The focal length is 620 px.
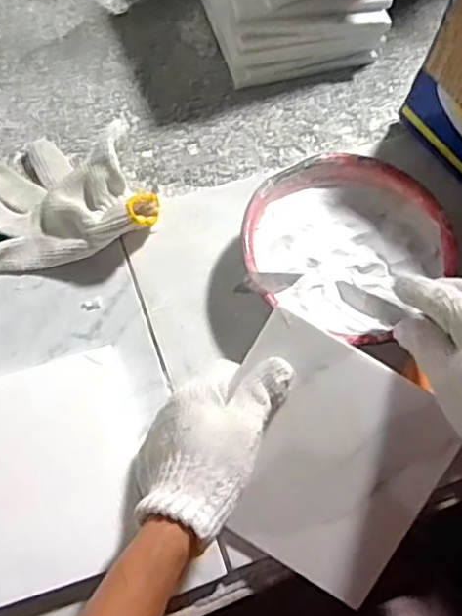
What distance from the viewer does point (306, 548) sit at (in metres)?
0.428

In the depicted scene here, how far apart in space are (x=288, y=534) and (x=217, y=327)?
17.0 centimetres

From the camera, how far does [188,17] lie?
0.670m

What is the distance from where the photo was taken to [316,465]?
16.87 inches

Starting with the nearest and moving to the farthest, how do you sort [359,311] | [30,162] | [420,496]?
1. [420,496]
2. [359,311]
3. [30,162]

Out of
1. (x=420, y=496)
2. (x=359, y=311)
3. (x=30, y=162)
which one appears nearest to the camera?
(x=420, y=496)

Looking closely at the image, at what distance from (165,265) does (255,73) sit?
0.232 meters

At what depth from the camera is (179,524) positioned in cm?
36.7

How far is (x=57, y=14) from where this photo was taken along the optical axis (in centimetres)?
66.0

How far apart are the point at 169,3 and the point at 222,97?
145 millimetres

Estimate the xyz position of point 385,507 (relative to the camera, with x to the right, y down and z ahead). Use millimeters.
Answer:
(104, 134, 423)

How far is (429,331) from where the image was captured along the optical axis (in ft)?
1.333

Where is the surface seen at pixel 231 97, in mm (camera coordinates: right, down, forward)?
(1, -213, 623)

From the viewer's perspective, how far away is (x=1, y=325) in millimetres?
507

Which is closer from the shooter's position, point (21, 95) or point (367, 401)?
point (367, 401)

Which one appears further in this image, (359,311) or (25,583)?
(359,311)

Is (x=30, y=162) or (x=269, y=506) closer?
(x=269, y=506)

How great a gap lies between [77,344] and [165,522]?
186 mm

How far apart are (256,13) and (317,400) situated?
373 millimetres

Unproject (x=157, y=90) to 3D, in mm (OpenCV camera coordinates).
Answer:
(-74, -220, 623)

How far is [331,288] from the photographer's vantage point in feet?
1.605

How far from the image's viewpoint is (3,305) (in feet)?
1.683
